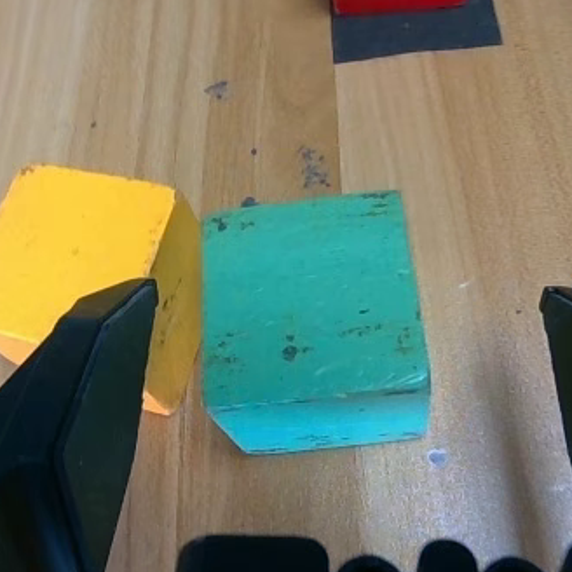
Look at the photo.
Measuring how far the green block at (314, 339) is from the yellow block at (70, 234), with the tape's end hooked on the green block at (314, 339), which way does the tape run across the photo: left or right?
left
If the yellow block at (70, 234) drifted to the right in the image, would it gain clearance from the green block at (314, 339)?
no
